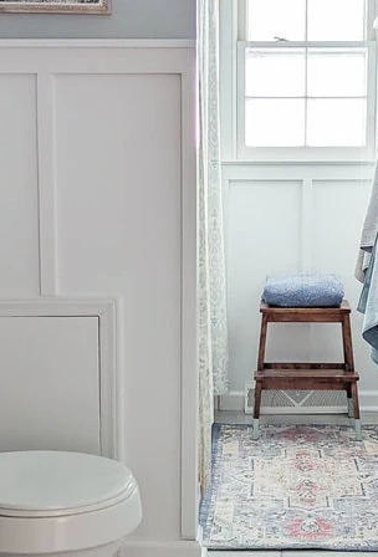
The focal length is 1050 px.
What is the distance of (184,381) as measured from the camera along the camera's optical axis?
2984 mm

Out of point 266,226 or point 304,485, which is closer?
point 304,485

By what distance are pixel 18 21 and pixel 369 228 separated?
164cm

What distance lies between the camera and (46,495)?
243cm

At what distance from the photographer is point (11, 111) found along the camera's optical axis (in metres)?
2.91

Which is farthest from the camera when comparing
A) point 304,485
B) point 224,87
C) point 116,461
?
point 224,87

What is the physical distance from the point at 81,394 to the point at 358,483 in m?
1.31

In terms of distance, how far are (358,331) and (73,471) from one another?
7.66 feet

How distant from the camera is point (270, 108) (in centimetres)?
472

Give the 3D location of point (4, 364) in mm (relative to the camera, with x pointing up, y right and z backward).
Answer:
(-245, -523, -2986)

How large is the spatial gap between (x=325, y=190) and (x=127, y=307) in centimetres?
193

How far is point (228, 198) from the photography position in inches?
185

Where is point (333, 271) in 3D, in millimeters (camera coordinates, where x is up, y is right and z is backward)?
(30, 649, -4721)

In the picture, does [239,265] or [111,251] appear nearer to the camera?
[111,251]

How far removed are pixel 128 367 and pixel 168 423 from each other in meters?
0.20

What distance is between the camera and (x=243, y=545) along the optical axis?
3246 millimetres

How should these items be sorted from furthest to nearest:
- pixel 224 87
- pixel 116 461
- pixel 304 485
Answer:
pixel 224 87
pixel 304 485
pixel 116 461

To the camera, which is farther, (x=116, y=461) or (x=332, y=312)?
(x=332, y=312)

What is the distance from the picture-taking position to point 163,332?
2.97 metres

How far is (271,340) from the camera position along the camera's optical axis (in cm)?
474

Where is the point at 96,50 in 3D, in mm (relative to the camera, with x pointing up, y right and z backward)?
(620, -252, -2863)

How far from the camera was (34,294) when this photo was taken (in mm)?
2975

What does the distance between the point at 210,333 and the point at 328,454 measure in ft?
2.27
